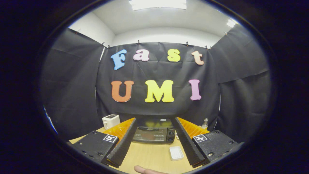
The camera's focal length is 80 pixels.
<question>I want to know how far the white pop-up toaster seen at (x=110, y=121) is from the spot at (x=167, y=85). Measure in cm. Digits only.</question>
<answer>78.8</answer>
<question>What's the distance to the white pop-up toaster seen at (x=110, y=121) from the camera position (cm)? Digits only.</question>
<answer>59.6</answer>
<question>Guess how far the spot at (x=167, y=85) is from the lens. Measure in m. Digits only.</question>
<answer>0.949</answer>
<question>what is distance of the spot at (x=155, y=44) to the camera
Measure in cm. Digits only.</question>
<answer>104.3</answer>
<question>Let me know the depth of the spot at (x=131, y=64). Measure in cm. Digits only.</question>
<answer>98.5</answer>
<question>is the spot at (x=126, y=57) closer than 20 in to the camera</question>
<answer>No</answer>
